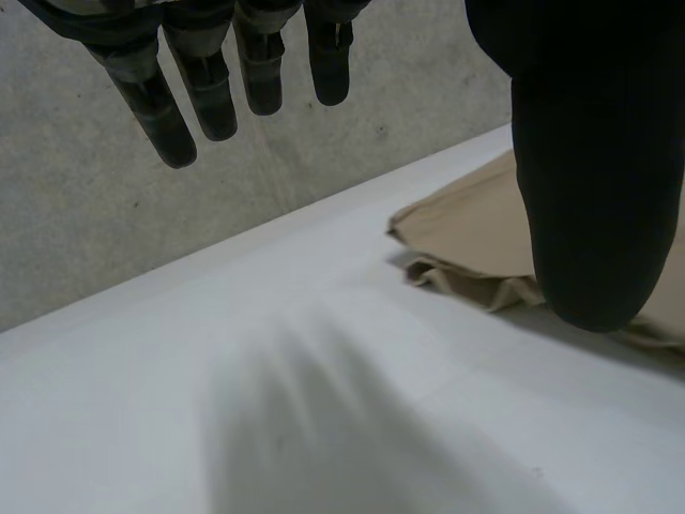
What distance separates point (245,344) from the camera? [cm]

43.1 cm

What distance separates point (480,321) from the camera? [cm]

36.5 cm

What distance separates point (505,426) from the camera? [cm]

27.4 cm

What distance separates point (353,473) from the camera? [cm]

27.6 cm

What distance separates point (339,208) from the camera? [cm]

67.3 cm

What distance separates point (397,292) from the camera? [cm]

43.9 cm

